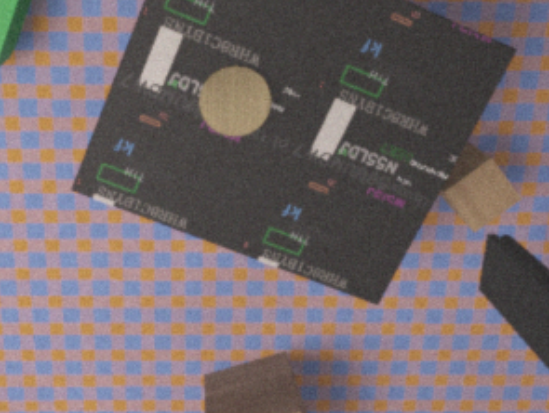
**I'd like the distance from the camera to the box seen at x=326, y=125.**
~224 millimetres.

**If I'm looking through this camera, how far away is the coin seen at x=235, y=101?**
~214 millimetres.

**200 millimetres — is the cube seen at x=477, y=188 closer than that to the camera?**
No.

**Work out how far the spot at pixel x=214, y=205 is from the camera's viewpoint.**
~230 millimetres.

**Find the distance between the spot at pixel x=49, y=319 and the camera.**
~291 millimetres.

